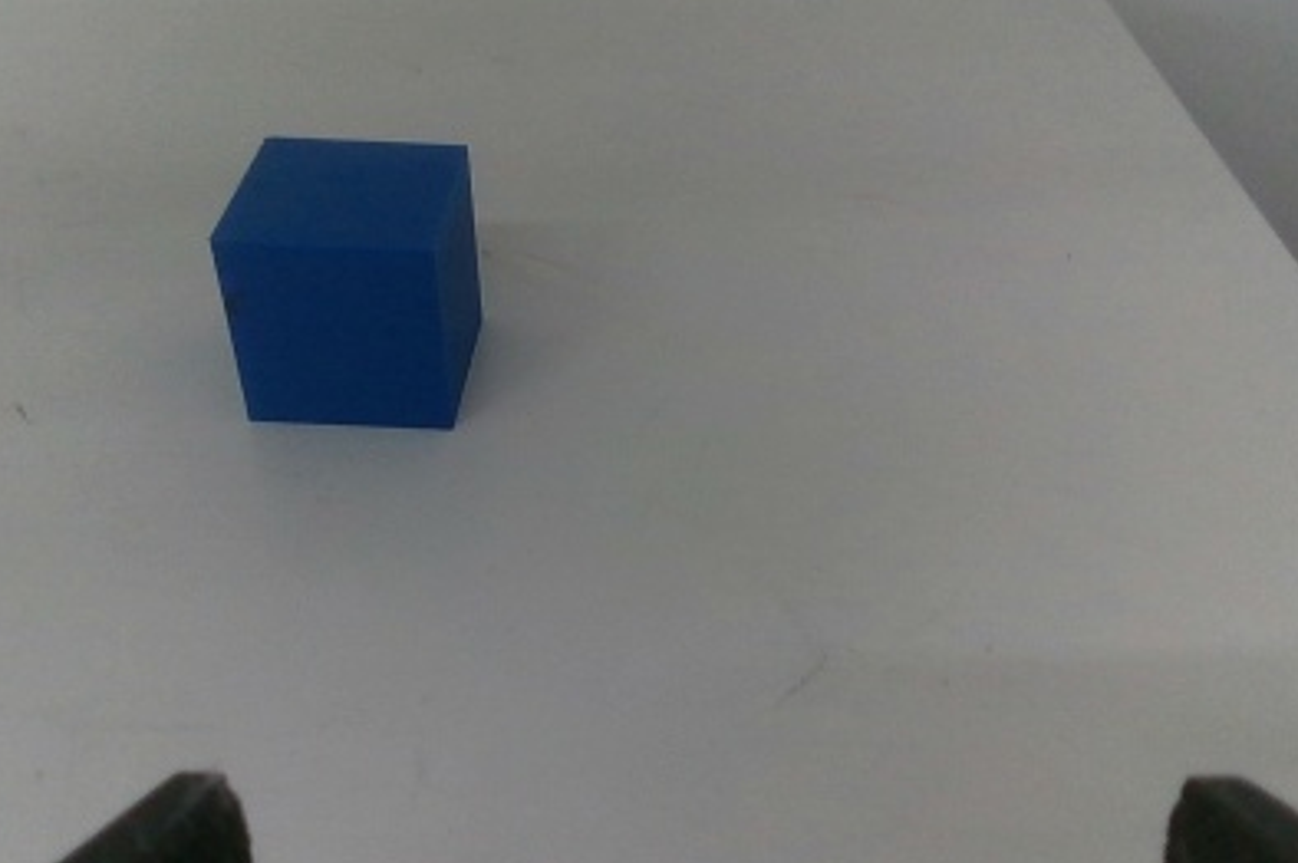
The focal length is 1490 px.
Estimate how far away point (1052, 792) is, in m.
0.281
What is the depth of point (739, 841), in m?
0.272
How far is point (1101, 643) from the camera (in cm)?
31.0
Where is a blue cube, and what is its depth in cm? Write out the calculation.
Location: (344, 242)
Endpoints: (345, 143), (345, 423)
Span in the image = 423 - 143 = 280 px
Actual span ≈ 6.9 cm
Depth = focal length · actual span / span in the image = 1490 · 6.9 / 280 = 36.7 cm
